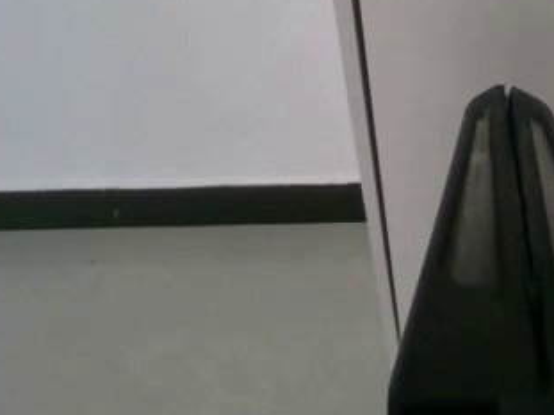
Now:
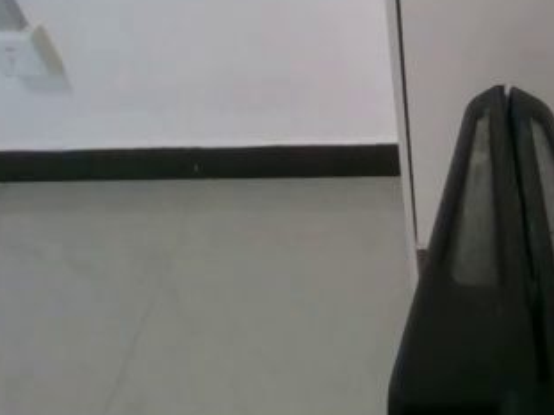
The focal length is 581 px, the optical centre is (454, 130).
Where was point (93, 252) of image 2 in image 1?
out of view
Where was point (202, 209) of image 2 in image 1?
[120, 270]
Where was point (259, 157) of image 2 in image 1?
[196, 201]
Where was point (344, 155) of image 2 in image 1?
[308, 199]
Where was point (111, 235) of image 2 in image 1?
out of view
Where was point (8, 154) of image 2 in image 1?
out of view
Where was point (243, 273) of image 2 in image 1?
[165, 364]
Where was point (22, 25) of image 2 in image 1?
out of view
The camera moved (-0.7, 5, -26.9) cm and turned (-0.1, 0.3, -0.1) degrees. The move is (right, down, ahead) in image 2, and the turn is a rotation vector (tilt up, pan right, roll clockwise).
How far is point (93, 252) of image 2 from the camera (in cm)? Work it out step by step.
In image 1: out of view, so can't triangulate
Depth by eye ≈ 103.4 cm
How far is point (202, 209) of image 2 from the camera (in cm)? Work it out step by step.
In image 1: (120, 270)
Lens distortion: small
With the camera's turn undone = (120, 270) rotated by (0.1, -0.3, 0.1) degrees = (116, 269)
Shift in x = 116 - 202 = -86 px
Pixels from centre = 116 - 454 = -338 px
Depth = (focal length * move right - pixels from centre * move ahead) / shift = (581 * (-0.7) - (-338) * (-26.9)) / (-86) = (-406.7 - 9092.2) / (-86) = -9498.9 / (-86) = 110.5 cm
